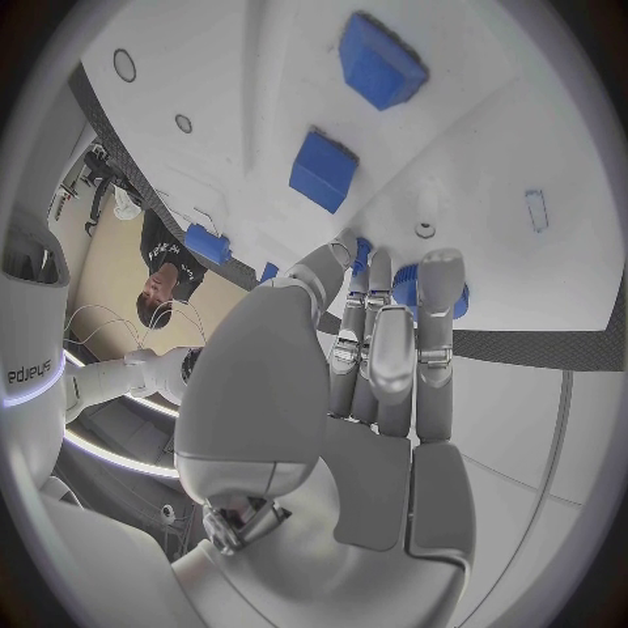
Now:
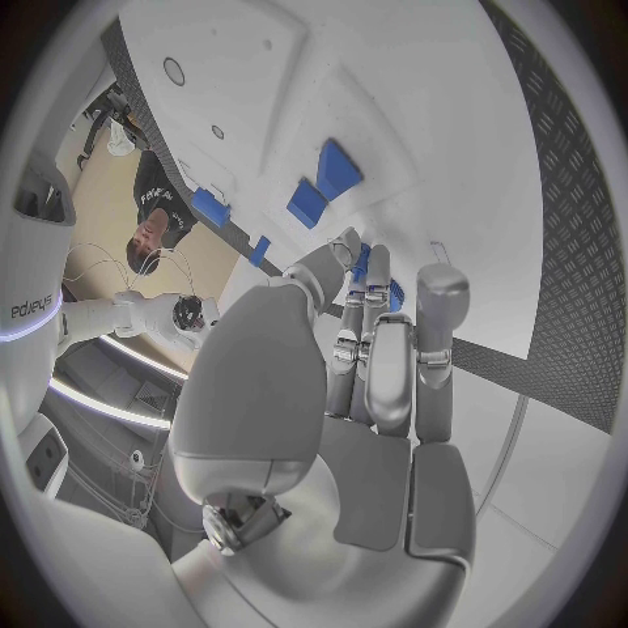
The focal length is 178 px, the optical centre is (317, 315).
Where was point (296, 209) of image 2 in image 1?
[305, 181]
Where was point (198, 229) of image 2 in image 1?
[210, 279]
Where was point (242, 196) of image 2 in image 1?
[236, 218]
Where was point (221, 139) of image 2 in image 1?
[190, 133]
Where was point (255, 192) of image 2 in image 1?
[249, 206]
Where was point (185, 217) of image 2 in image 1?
[194, 268]
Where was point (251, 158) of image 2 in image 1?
[231, 143]
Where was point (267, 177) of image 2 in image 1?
[258, 172]
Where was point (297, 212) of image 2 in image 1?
[308, 186]
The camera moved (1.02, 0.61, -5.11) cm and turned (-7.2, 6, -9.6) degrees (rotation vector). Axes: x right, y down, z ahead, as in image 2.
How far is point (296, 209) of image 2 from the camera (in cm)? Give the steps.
Same point in image 1: (305, 181)
Lens distortion: too large to triangulate
Depth by eye ≈ 10.3 cm
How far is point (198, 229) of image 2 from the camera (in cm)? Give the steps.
Same point in image 1: (210, 279)
Lens distortion: too large to triangulate
Depth by eye ≈ 155.7 cm
